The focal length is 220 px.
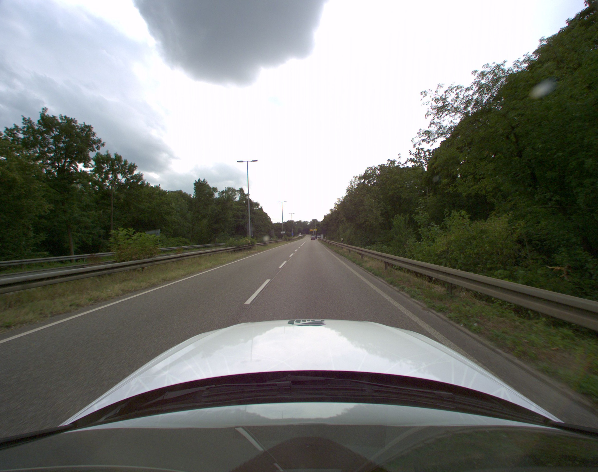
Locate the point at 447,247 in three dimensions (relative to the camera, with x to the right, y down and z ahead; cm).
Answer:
(628, 57, 977)

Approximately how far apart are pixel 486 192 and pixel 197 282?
10.3 m

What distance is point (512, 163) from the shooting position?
595 cm

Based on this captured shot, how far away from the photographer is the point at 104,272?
6965 millimetres

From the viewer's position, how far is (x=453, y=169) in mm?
7735

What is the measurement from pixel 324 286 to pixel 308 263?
5.82 m

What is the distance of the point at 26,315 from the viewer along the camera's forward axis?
433 cm

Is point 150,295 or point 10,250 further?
point 10,250

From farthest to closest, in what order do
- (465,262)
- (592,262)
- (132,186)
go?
1. (132,186)
2. (465,262)
3. (592,262)

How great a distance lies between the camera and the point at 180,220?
2485 inches

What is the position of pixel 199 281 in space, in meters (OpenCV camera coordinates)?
(-3.61, 1.63, 7.83)

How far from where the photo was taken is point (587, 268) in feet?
16.3

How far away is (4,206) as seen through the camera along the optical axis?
15.8 metres

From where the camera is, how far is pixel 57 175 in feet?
88.5

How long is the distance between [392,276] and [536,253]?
4.88m

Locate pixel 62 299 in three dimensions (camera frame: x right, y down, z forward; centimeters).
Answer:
(-550, 147, 511)

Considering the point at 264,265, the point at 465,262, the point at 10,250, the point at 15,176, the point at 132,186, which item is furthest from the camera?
the point at 132,186

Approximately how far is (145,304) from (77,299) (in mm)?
1695

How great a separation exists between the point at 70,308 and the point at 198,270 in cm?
556

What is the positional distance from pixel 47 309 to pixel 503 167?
1154 centimetres

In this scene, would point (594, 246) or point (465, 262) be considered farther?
point (465, 262)

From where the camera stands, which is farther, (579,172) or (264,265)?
(264,265)

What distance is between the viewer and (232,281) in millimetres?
7808
